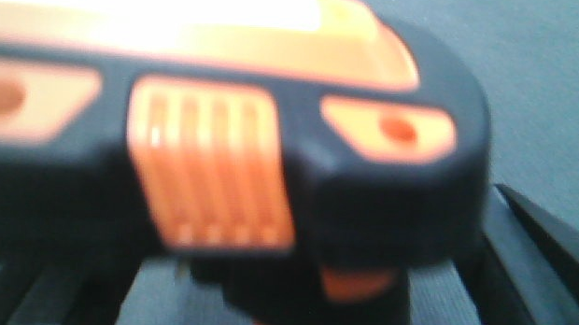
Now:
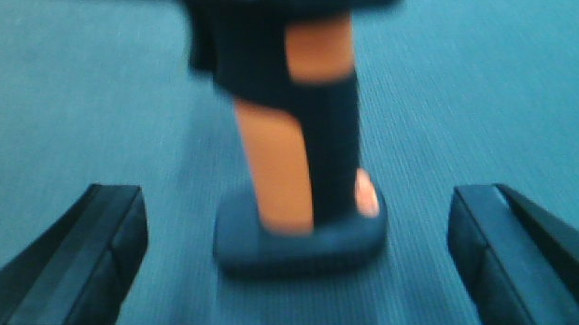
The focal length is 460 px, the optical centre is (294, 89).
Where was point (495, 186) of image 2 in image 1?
on the gripper
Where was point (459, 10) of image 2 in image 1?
hidden
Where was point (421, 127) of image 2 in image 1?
hidden
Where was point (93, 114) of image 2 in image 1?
hidden
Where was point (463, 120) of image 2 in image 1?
hidden
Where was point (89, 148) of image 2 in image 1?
hidden
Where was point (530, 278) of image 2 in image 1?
on the gripper
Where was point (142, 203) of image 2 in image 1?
on the gripper
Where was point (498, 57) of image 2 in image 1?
[516, 156]
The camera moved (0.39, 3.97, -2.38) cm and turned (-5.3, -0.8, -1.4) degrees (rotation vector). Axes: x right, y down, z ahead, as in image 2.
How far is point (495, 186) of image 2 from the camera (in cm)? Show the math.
Same point in image 1: it moves with the camera, so can't triangulate
Estimated depth ≈ 10.3 cm
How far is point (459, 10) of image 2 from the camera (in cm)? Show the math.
Same point in image 1: hidden, so can't triangulate
Estimated depth ≈ 36.6 cm
